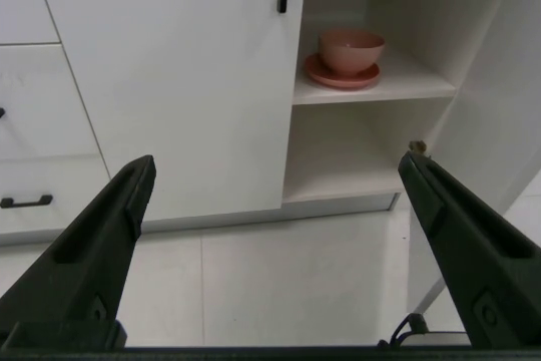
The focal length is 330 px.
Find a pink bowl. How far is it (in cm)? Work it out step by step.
Pixel: (348, 53)
Edges: (319, 52), (381, 52)
Size in the image = 381 - 319 = 62 px
Actual size: about 13.1 cm
Distance from the camera = focal length * actual size / size in the image = 330 * 13.1 / 62 = 69.7 cm
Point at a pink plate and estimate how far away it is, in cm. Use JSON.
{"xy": [365, 79], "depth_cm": 71.0}
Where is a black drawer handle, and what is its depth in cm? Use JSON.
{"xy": [7, 204], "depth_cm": 71.0}
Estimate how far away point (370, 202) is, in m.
0.968
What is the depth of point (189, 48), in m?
0.563
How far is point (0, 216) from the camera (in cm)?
75.0
